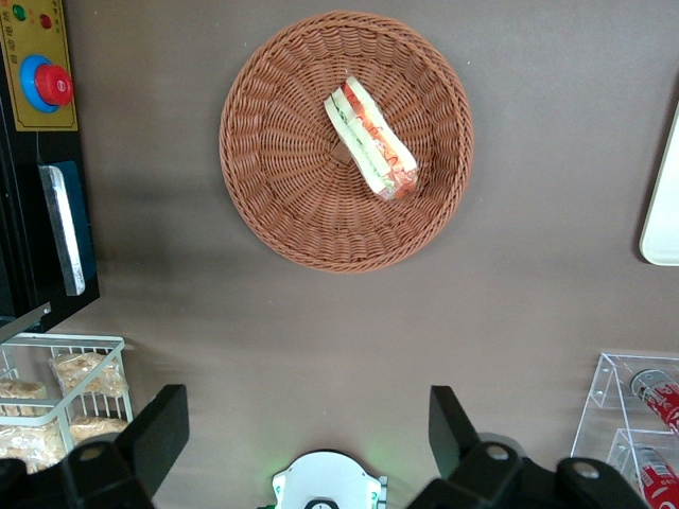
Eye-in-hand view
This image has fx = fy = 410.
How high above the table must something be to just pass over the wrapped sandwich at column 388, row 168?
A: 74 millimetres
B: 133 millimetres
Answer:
B: 133 millimetres
